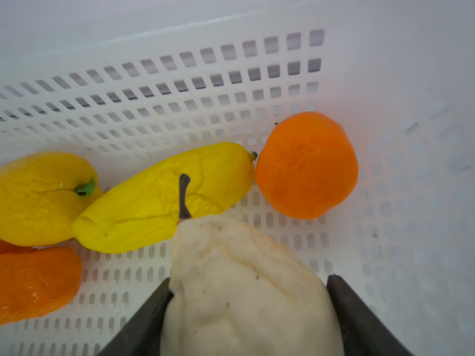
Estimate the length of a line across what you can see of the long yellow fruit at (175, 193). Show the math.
True size ~ 12.3 cm
Edges: (79, 242), (254, 155)
Size in pixels = sqrt((254 - 79)**2 + (242 - 155)**2) = 195 px
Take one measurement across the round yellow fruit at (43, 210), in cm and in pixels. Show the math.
True size ~ 5.6 cm
Edges: (28, 155), (53, 243)
Size in pixels = sqrt((53 - 28)**2 + (243 - 155)**2) = 91 px
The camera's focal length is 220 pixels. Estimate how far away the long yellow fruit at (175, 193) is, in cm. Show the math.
Depth = focal length * true size / size in pixels = 220 * 12.3 / 195 = 13.9 cm
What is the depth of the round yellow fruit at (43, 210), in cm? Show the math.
Depth = focal length * true size / size in pixels = 220 * 5.6 / 91 = 13.5 cm
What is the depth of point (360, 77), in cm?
11.1
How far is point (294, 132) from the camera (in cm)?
12.3
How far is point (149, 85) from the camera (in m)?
0.121
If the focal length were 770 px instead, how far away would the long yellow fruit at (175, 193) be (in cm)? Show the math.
Depth = focal length * true size / size in pixels = 770 * 12.3 / 195 = 48.6 cm
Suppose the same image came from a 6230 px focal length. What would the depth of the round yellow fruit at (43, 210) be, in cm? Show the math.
Depth = focal length * true size / size in pixels = 6230 * 5.6 / 91 = 383.4 cm
